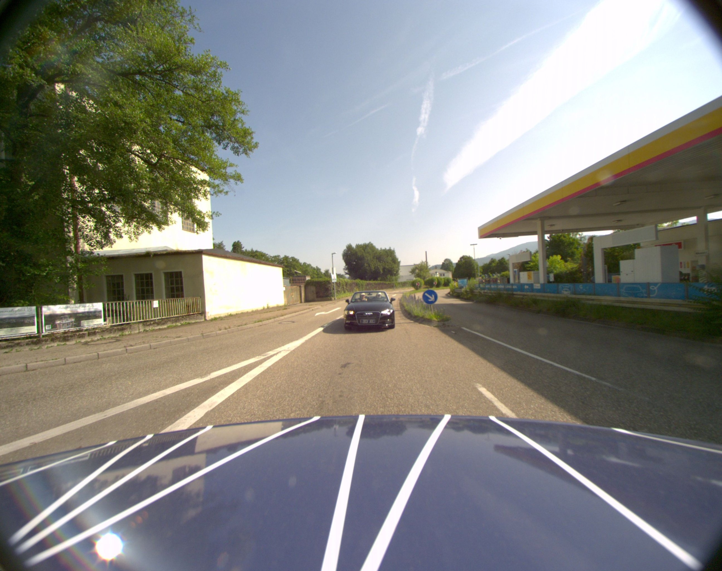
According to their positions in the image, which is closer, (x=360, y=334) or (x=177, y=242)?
(x=360, y=334)

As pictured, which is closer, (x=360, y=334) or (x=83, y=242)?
(x=360, y=334)

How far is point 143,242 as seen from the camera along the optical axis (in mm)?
16135

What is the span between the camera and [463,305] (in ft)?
56.9

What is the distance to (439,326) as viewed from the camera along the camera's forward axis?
9.15 meters

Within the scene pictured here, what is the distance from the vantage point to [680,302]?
293 inches

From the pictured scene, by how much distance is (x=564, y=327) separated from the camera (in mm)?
8520

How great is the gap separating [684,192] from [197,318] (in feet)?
69.5

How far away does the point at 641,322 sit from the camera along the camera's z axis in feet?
23.8

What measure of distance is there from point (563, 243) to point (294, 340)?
5451 cm

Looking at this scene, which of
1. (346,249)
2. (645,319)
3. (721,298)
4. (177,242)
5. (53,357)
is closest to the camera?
(721,298)

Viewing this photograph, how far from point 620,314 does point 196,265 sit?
1687 cm

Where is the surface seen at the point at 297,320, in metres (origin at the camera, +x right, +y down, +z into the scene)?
(-3.38, 1.67, 13.16)

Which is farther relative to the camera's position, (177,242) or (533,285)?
(177,242)

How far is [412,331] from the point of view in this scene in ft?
28.9

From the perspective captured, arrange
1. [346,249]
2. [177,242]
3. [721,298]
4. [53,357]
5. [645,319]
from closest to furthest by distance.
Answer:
[721,298] → [53,357] → [645,319] → [177,242] → [346,249]

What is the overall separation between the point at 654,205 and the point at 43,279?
24.6m

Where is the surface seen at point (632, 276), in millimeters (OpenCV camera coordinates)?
(9801, -426, 9193)

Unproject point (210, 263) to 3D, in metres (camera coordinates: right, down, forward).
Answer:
(-7.75, -1.27, 12.93)

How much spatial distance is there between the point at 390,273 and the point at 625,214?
6039 centimetres

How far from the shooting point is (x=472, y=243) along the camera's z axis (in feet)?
203

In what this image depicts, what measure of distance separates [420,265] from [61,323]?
45310mm

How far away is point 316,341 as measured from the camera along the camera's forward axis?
7912 millimetres
